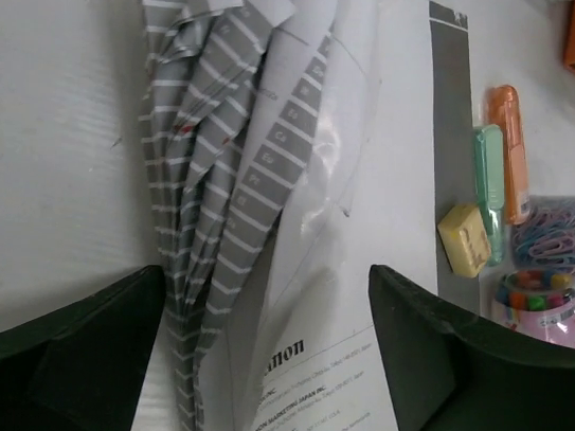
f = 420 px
the spot at x=239, y=20 distance to camera - 0.115 m.
the gray strip near x=451, y=148 distance to camera - 0.236 m.
the spot at x=285, y=93 distance to camera - 0.122 m.
the spot at x=220, y=411 distance to camera - 0.164 m.
the spot at x=537, y=251 distance to camera - 0.270 m.
the spot at x=352, y=330 distance to camera - 0.198 m.
camera-to-spot at x=531, y=111 distance - 0.282 m.
